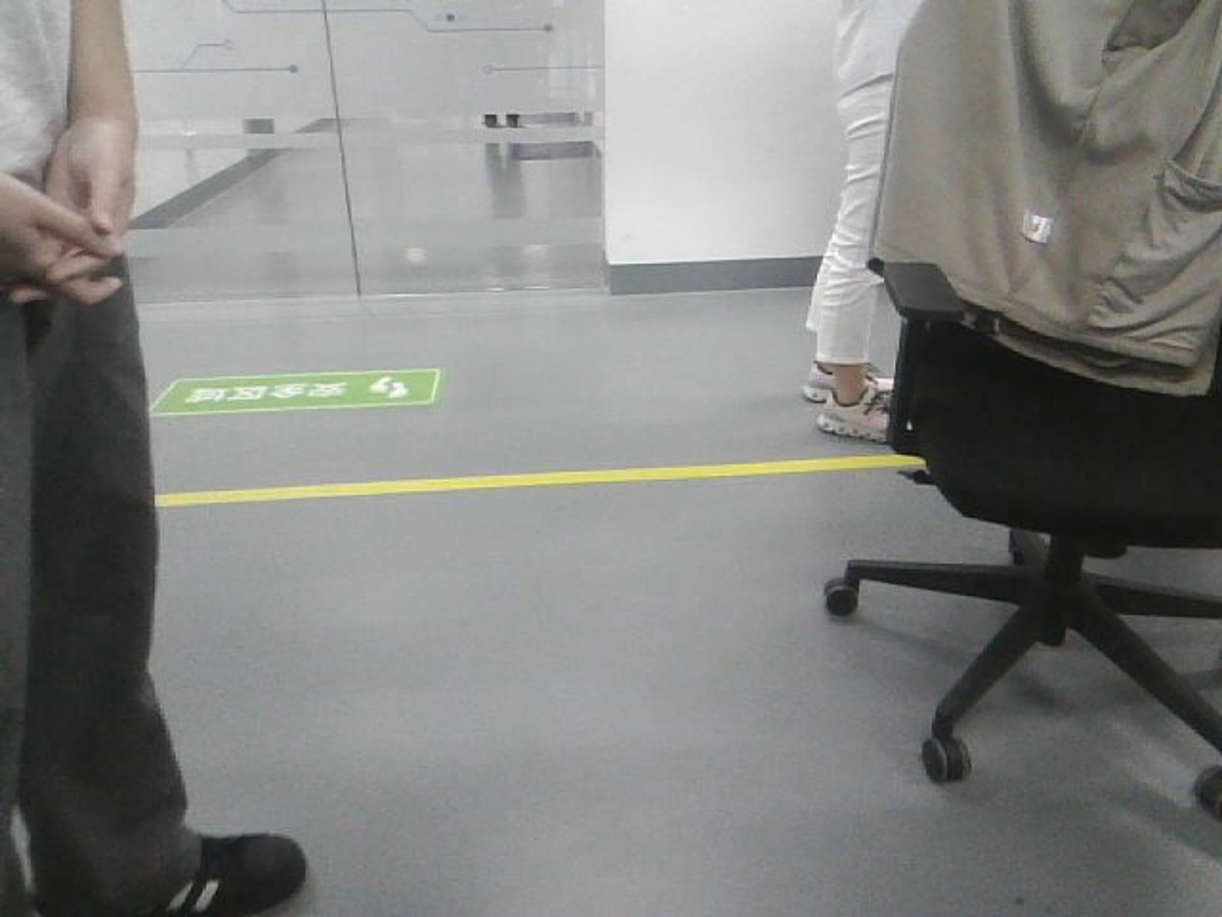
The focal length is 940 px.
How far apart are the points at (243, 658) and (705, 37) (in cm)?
256.5
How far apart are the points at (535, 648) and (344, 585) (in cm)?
42.0
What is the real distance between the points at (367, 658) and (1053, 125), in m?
1.314
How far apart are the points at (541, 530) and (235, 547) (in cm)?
62.2
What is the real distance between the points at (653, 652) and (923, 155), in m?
0.869
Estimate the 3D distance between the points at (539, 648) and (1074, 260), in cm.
100.7
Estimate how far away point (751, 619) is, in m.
1.618
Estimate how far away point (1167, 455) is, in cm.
113.3
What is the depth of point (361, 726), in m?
1.391
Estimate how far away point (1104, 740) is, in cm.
132.4
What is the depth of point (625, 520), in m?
1.954
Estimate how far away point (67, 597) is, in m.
0.898
